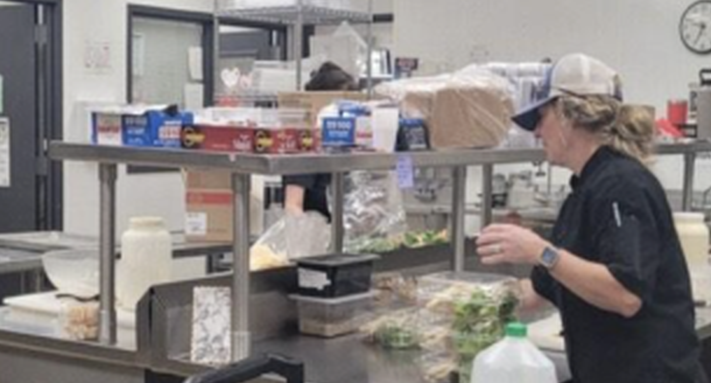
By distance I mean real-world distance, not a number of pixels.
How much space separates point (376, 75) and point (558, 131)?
119 inches

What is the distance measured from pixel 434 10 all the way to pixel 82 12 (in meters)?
2.34

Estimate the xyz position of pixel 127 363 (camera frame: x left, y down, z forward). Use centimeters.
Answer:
(53, 39, 274)

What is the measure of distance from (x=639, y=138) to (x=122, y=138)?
116 centimetres

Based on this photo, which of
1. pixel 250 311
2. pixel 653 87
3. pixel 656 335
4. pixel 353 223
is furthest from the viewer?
pixel 653 87

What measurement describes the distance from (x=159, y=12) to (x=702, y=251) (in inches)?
193

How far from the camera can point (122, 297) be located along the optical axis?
2.96 m

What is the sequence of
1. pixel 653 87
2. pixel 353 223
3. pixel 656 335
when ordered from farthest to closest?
pixel 653 87
pixel 353 223
pixel 656 335

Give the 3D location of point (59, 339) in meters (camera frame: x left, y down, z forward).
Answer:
(0.71, 0.36, 2.87)

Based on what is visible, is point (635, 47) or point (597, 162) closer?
point (597, 162)

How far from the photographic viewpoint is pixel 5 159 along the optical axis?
278 inches

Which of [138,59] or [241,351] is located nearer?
[241,351]

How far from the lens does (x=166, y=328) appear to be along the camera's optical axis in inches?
105

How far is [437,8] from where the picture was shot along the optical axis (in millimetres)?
8091

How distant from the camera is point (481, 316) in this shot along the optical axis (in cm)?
268

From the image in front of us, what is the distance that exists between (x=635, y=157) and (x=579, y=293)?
0.33 meters

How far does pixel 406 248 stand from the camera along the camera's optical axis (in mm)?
3618

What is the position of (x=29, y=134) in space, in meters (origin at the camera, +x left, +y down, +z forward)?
(1.91, -0.33, 7.05)

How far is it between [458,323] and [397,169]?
16.3 inches

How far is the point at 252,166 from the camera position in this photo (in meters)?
2.47

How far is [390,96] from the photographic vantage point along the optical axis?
317 centimetres

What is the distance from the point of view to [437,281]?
10.1ft
